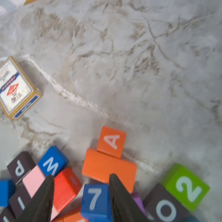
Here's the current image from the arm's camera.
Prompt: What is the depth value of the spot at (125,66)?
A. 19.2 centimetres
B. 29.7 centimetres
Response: A.

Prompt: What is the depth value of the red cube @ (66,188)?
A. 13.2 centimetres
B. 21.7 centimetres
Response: A.

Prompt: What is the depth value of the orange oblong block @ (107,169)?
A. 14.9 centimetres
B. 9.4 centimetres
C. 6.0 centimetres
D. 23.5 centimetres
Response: A.

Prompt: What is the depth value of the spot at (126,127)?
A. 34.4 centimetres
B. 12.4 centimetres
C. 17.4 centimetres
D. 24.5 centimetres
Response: C.

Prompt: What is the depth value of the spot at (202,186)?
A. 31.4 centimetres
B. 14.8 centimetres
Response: B.

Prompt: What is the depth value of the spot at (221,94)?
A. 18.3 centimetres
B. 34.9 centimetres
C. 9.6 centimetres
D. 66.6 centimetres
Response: A.

